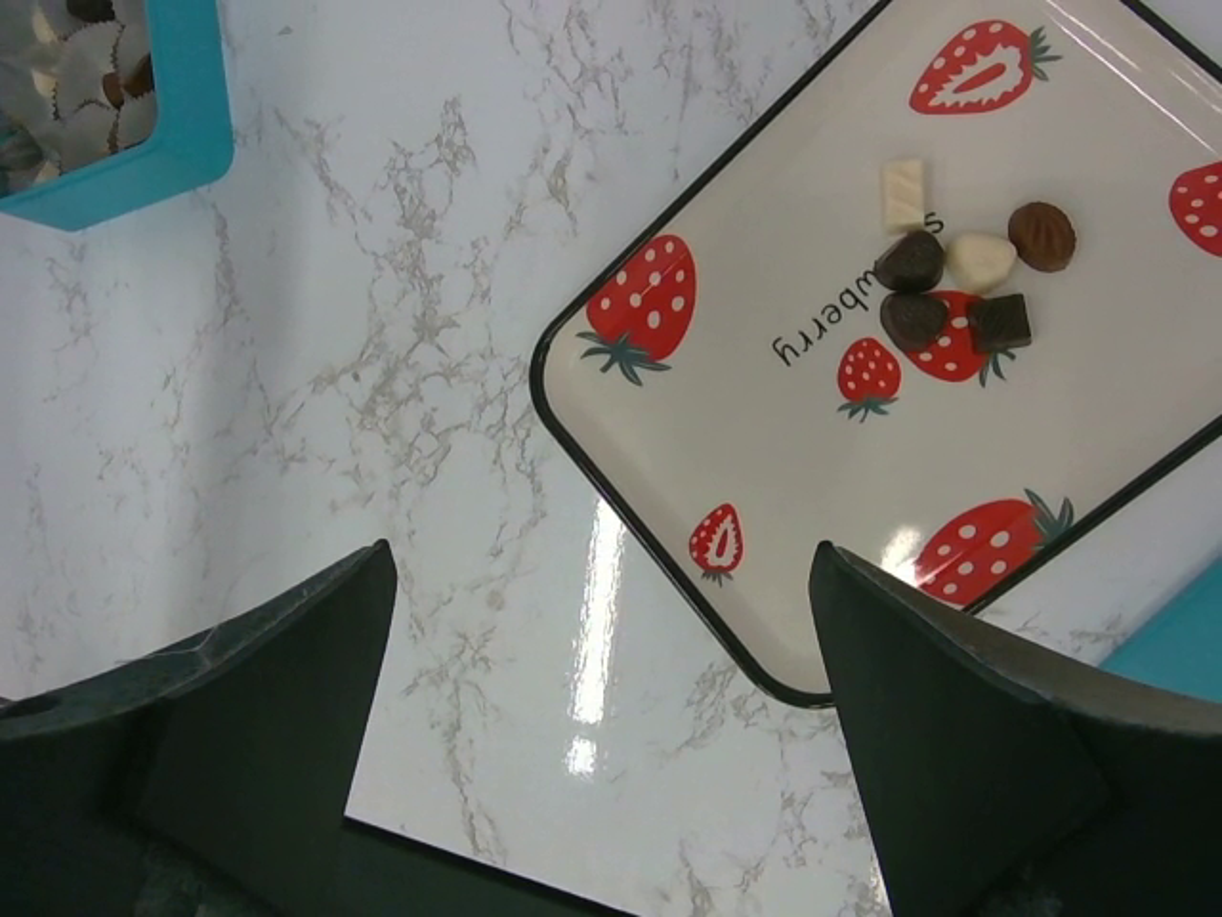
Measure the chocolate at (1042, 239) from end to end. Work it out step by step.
Real size ≈ 3.3 cm
Opposite edges: (1042, 203), (1042, 272)
Apparent size = 272 - 203 = 69 px
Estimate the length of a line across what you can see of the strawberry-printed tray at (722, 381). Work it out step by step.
Real size ≈ 26.6 cm
Opposite edges: (771, 112), (1099, 517)
Apparent size = sqrt((1099 - 771)^2 + (517 - 112)^2) = 521 px
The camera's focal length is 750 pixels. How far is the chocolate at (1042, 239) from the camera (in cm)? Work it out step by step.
Distance from the camera = focal length * real size / apparent size = 750 * 3.3 / 69 = 35.9 cm
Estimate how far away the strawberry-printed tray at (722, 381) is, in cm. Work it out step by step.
Distance from the camera = focal length * real size / apparent size = 750 * 26.6 / 521 = 38.3 cm
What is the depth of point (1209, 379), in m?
0.347
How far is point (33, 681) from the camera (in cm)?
59.5
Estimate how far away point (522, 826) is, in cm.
46.2
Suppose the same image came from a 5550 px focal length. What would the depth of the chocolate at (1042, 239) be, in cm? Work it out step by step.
Distance from the camera = focal length * real size / apparent size = 5550 * 3.3 / 69 = 265.4 cm
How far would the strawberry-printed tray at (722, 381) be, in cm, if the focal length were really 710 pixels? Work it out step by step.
Distance from the camera = focal length * real size / apparent size = 710 * 26.6 / 521 = 36.2 cm
